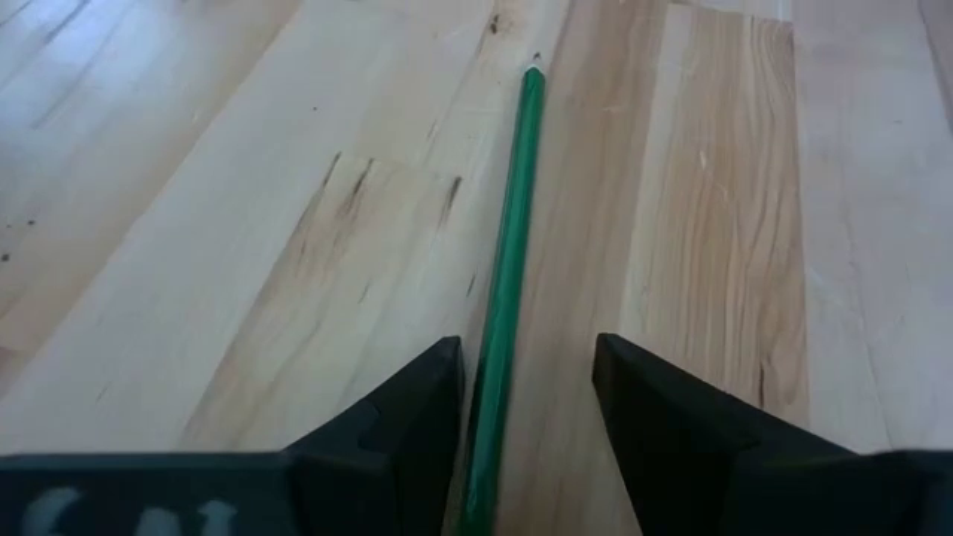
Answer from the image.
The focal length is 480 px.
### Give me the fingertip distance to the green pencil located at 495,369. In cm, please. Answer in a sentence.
From the end effector fingertips to the green pencil located at 495,369 it is 0.8 cm.

